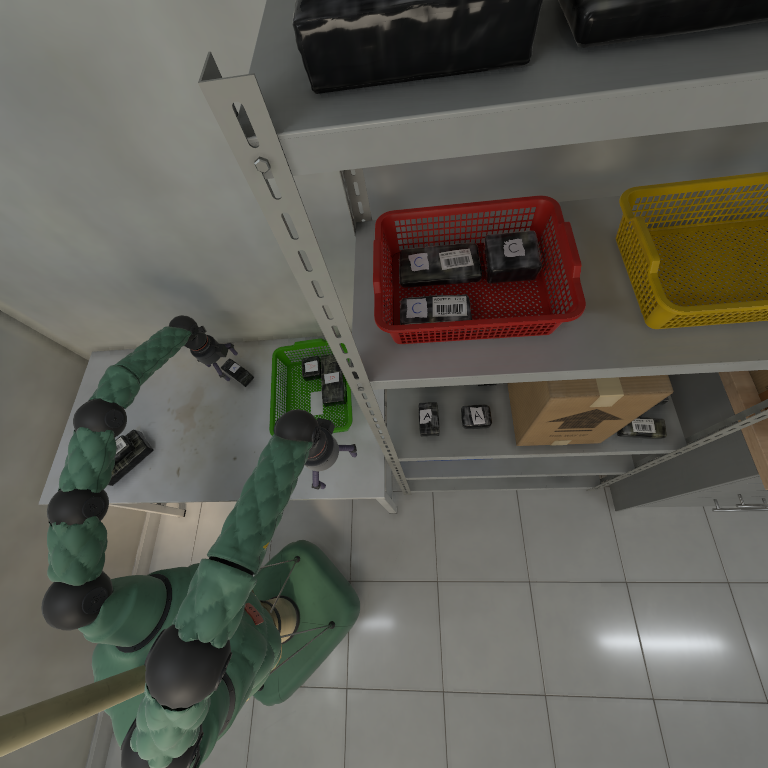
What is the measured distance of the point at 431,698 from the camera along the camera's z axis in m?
1.58

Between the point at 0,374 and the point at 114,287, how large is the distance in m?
0.54

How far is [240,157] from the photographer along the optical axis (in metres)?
0.30

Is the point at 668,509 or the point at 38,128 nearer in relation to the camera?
the point at 38,128

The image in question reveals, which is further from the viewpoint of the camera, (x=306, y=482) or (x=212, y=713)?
(x=306, y=482)

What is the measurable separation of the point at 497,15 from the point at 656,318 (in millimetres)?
553

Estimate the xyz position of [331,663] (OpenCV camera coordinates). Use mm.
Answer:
(-227, 1209, 1667)

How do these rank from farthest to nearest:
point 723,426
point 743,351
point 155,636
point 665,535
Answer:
point 665,535 > point 723,426 > point 155,636 > point 743,351

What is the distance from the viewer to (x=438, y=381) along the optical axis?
0.69 m

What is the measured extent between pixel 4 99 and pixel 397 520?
183.1 cm

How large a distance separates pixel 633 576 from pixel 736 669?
437mm

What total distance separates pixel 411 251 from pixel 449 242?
0.08m

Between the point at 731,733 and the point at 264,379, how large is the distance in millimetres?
2167

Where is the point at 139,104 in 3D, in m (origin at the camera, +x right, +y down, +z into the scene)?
(-0.458, -0.523, 0.722)

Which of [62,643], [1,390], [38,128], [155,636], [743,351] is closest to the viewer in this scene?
[743,351]

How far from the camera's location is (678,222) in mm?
753

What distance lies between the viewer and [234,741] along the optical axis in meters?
1.60

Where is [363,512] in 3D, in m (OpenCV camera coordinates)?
(-0.102, 0.636, 1.909)

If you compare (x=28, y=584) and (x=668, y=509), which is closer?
(x=28, y=584)

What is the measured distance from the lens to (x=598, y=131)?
0.940ft

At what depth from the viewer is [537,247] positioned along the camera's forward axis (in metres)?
0.71

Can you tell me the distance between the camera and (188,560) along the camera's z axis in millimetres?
1916

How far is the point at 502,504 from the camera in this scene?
184.6 cm
